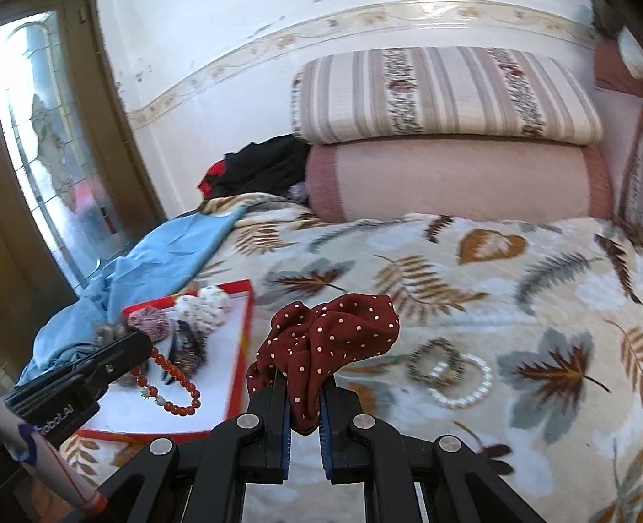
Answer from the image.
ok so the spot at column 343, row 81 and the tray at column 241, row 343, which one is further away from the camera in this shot The spot at column 343, row 81.
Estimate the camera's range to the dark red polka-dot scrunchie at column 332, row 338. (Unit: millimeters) I'd estimate 108 mm.
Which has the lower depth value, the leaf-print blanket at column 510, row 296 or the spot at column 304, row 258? The leaf-print blanket at column 510, row 296.
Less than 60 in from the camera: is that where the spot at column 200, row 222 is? yes
